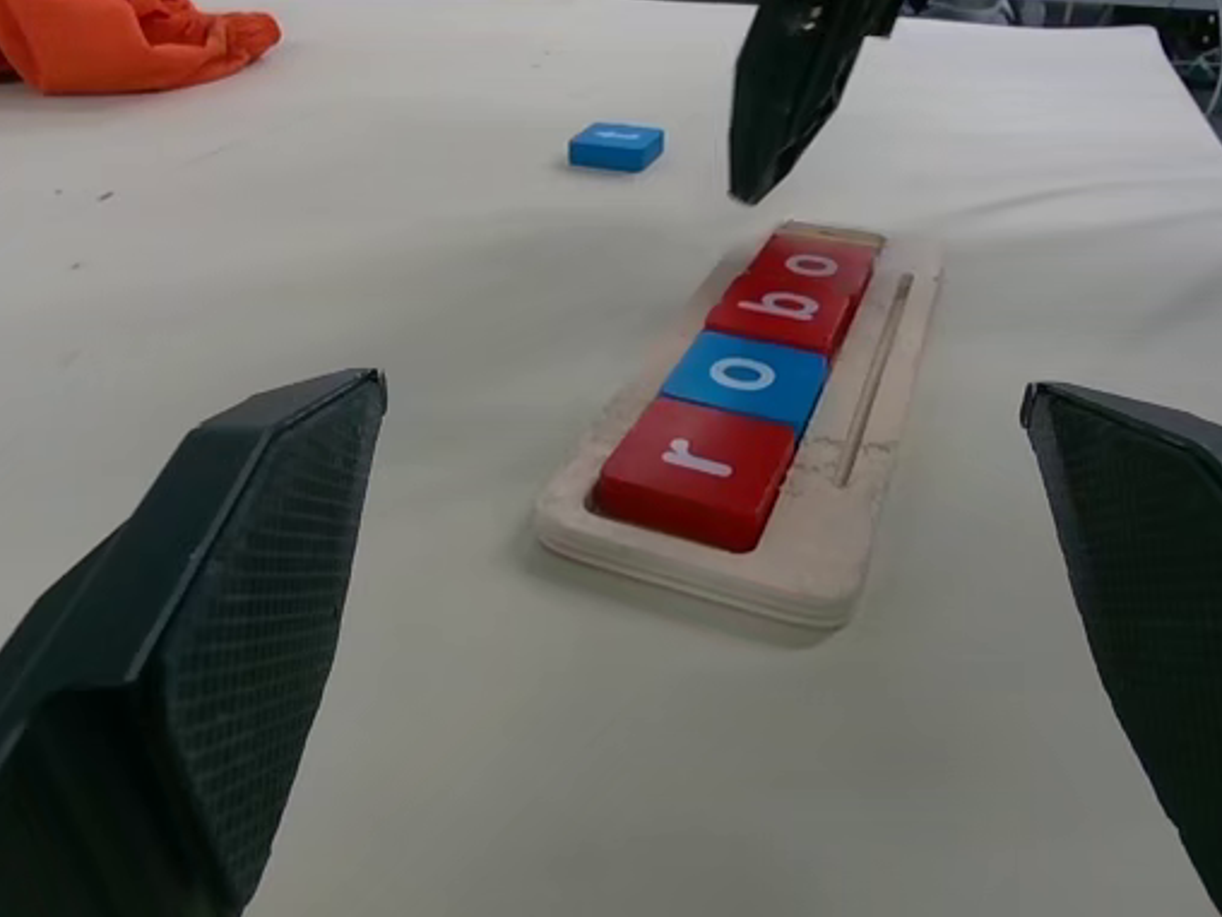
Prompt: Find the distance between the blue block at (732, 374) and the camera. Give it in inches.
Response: That's 8 inches.

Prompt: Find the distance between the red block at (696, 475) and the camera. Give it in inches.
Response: That's 7 inches.

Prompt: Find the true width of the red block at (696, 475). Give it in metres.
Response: I'd say 0.03 metres.

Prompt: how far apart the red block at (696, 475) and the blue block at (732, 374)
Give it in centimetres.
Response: I get 4 centimetres.

